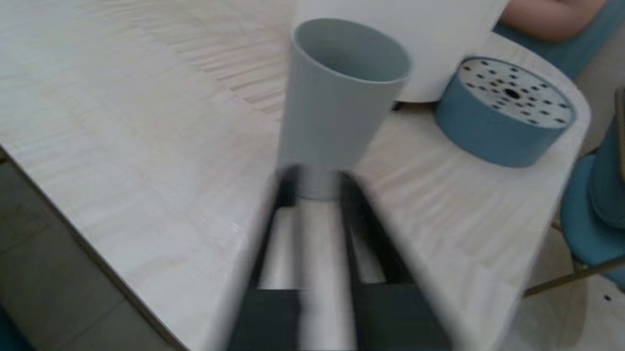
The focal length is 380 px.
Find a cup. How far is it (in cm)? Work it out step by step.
Position in the image: (349, 63)
Edge pixels: (285, 104), (385, 116)
Size in the image = sqrt((385 - 285)^2 + (116 - 104)^2) = 101 px
Actual size ≈ 6.9 cm
Distance from the camera = focal length * actual size / size in the image = 380 * 6.9 / 101 = 26.0 cm
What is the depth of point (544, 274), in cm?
125.0
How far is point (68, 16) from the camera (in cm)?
44.1
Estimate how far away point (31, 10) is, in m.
0.43
